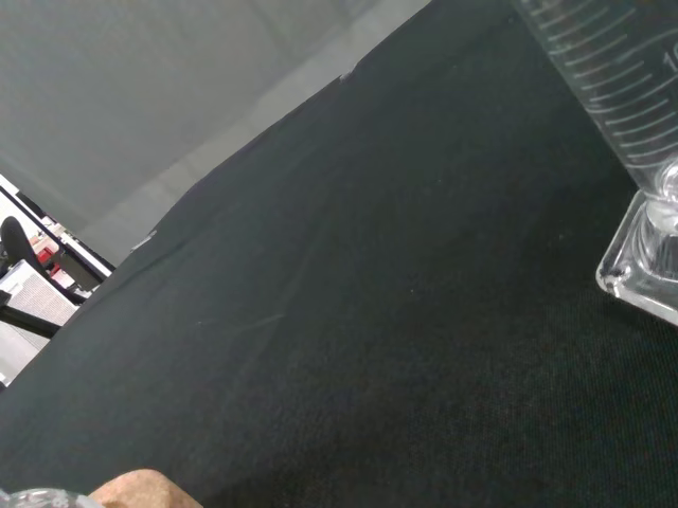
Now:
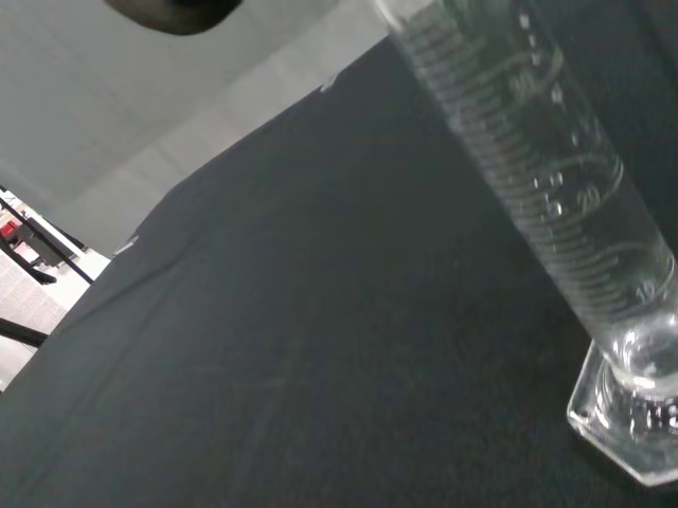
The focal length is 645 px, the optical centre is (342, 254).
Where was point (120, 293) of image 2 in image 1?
[132, 277]
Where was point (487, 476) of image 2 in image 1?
[496, 356]
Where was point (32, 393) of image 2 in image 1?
[38, 375]
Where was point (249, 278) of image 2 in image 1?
[255, 238]
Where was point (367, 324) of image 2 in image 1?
[370, 248]
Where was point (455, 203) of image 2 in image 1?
[470, 126]
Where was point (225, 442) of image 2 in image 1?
[214, 380]
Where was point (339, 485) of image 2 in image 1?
[329, 395]
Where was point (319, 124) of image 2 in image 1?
[337, 102]
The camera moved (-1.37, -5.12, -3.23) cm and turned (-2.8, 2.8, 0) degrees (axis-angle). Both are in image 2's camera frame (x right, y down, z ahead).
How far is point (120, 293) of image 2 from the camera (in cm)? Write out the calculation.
Match in image 1: (132, 277)
Lens distortion: small
Without the rotation = (132, 277) rotated by (2.8, -2.8, 0) degrees = (97, 246)
Disparity in y = 246 - 293 = -47 px
Pixels from centre = 246 - 254 = -8 px
Depth = (focal length × move down - pixels from centre × move ahead) / disparity = (645 × (-5.12) - (-8) × (-3.23)) / (-47) = (-3302.4 - 25.84) / (-47) = -3328.24 / (-47) = 70.8 cm
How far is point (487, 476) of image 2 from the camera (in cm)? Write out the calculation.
Match in image 1: (496, 356)
Lens distortion: small
Without the rotation = (496, 356) rotated by (2.8, -2.8, 0) degrees = (462, 323)
Disparity in y = 323 - 476 = -153 px
Pixels from centre = 323 - 254 = 69 px
Depth = (focal length × move down - pixels from centre × move ahead) / disparity = (645 × (-5.12) - 69 × (-3.23)) / (-153) = (-3302.4 - (-222.87)) / (-153) = -3079.53 / (-153) = 20.1 cm
